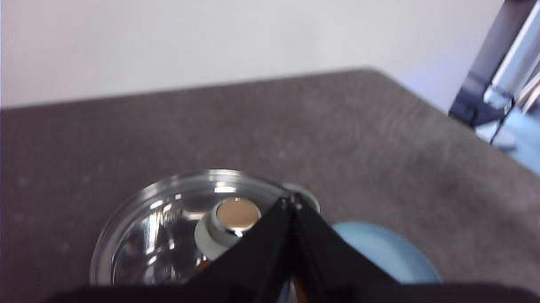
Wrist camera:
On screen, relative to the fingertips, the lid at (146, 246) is lower.
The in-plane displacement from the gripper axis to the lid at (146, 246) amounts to 14.3 cm to the left and 18.2 cm down.
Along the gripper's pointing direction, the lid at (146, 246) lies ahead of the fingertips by 22.0 cm.
